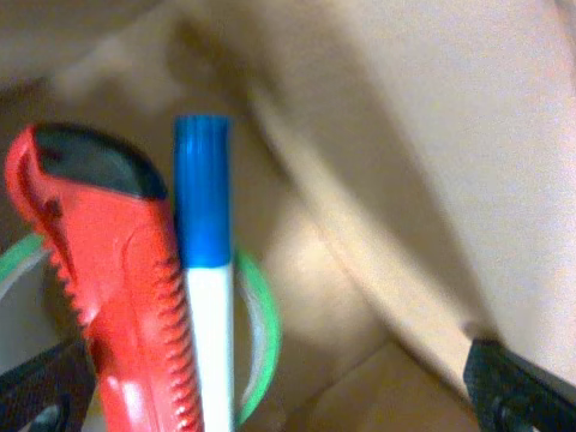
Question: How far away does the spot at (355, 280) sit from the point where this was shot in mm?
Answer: Roughly 184 millimetres.

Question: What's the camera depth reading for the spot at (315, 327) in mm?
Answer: Around 189 millimetres.

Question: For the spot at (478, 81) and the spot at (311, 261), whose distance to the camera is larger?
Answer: The spot at (311, 261), I'd say.

